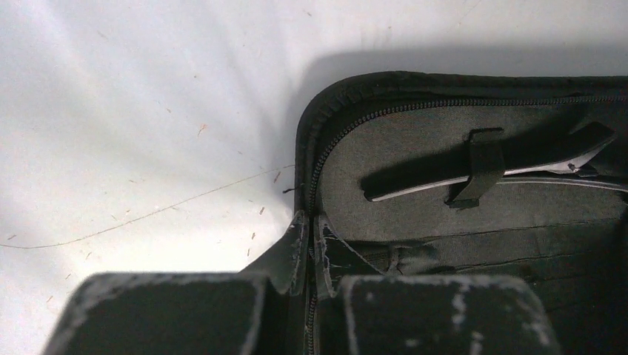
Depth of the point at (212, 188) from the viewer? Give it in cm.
I'd say 13.9 cm.
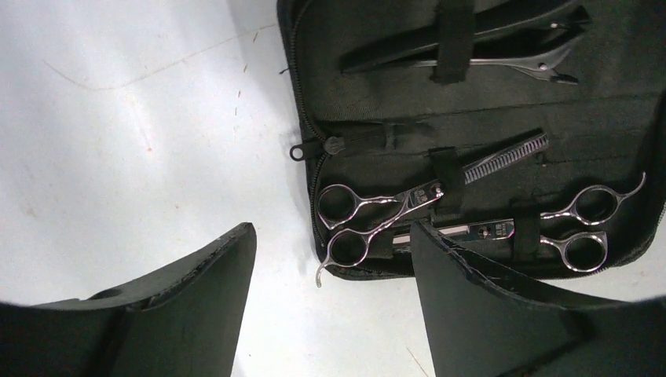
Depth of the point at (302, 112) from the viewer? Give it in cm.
I'd say 20.1 cm.
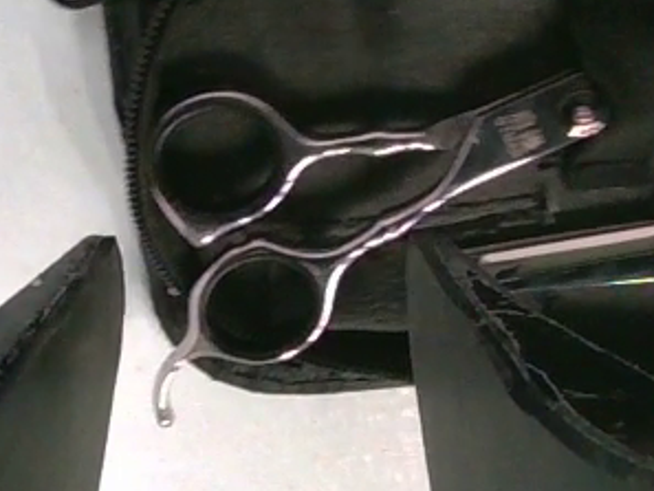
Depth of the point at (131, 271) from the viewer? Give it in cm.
I'd say 19.0 cm.
